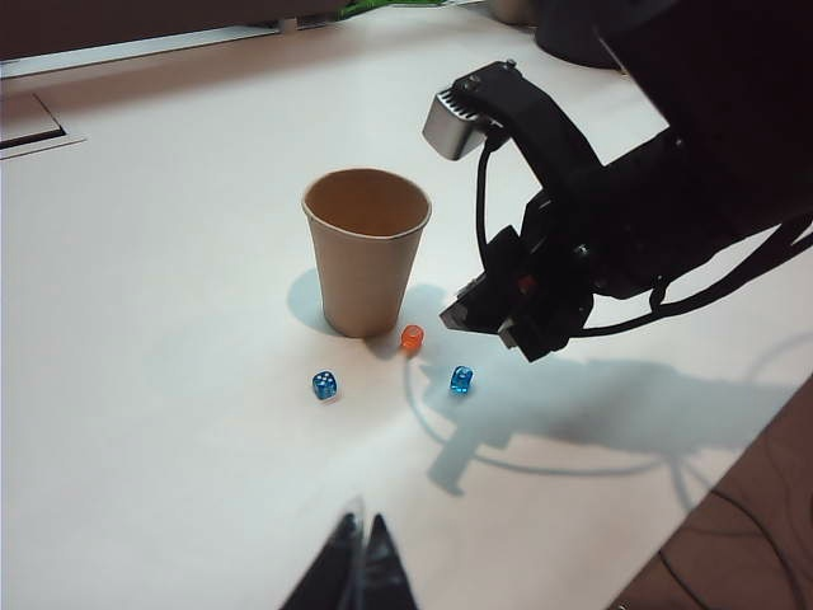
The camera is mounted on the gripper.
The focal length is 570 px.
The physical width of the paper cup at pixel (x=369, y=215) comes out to 63mm.
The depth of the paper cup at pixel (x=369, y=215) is 384mm.
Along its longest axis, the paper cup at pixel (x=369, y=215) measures 106mm.
